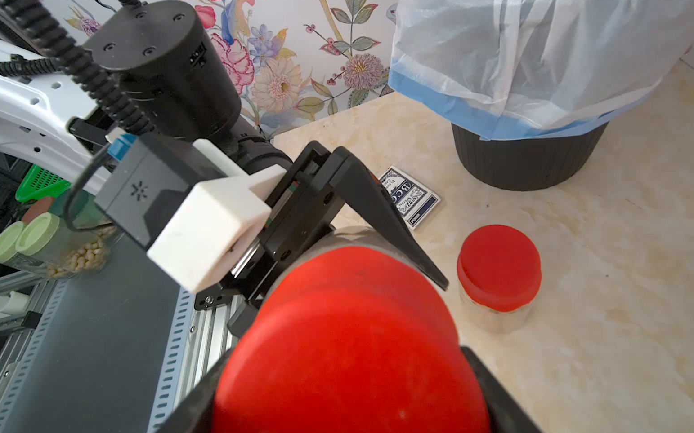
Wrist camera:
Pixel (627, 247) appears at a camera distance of 36.0 centimetres.
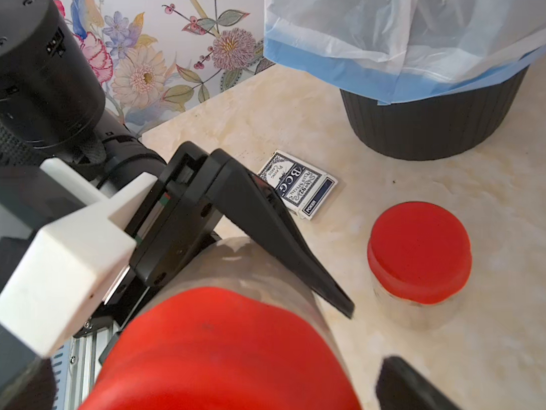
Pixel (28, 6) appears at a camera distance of 12.9 centimetres.
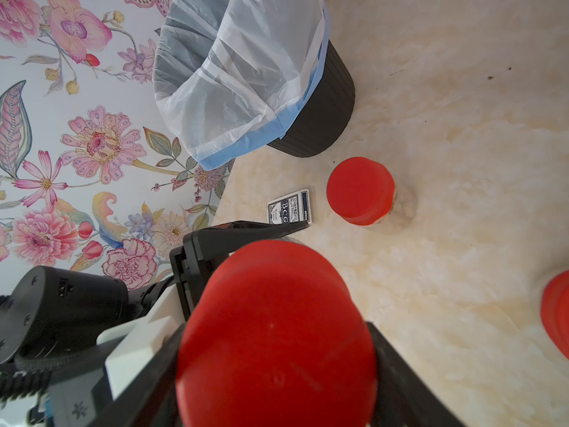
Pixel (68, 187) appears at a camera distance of 48.7 centimetres.
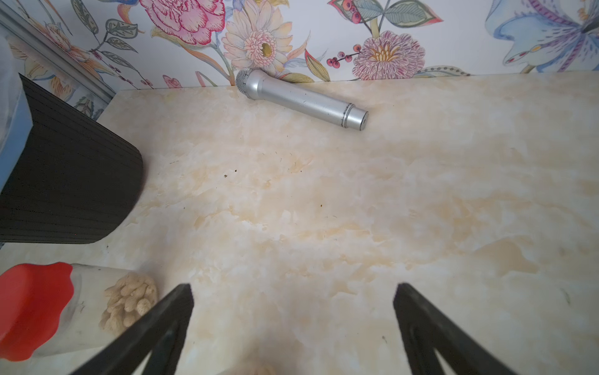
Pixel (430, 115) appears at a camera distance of 26.4 centimetres.
